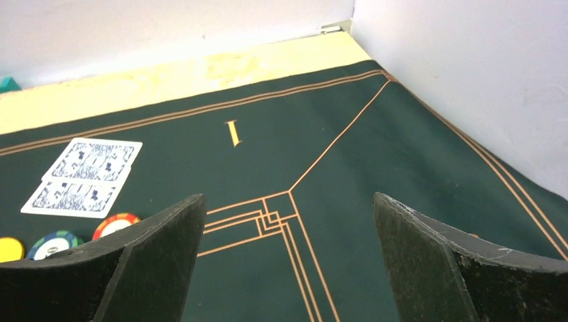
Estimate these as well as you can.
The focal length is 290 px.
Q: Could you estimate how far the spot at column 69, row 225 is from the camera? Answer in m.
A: That's 0.275 m.
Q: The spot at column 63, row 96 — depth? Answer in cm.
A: The camera is 40.1 cm from the spot at column 63, row 96.
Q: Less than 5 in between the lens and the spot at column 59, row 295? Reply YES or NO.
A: YES
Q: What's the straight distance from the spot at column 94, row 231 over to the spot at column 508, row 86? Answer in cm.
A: Somewhere around 42.3 cm.
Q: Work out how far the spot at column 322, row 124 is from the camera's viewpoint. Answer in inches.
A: It's roughly 14.0 in from the lens.
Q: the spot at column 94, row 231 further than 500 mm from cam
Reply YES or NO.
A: NO
